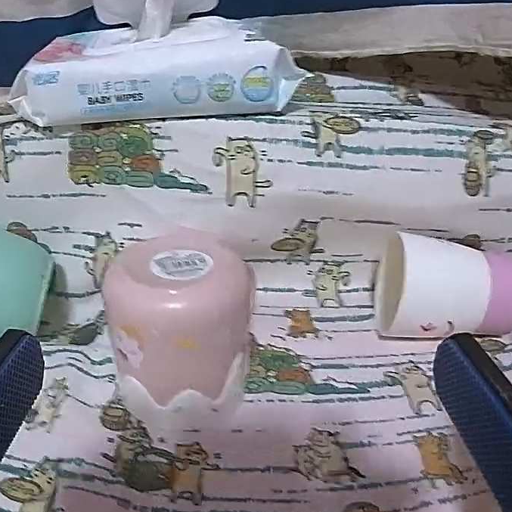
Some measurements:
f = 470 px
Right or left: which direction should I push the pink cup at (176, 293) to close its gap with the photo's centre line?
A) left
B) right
B) right
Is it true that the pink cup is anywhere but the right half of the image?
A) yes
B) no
A) yes
